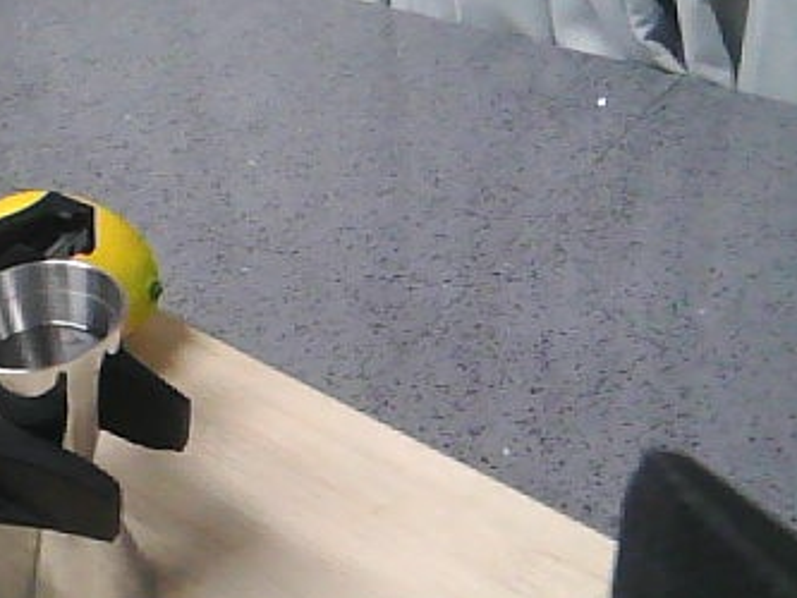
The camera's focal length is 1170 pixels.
**In the photo, does the lemon at (120, 252) appear to the left of the hand? (Y/N)**
Y

**Does the TCP fall short of the lemon at (120, 252) after 50 centimeters along its heading? (Y/N)**
N

**How far is it, along the gripper's heading, from the fingertips to the jigger at (34, 328)?**
19.6 centimeters

**How far should the hand move laterally to line up with the jigger at (34, 328)?**
6.9 centimeters left

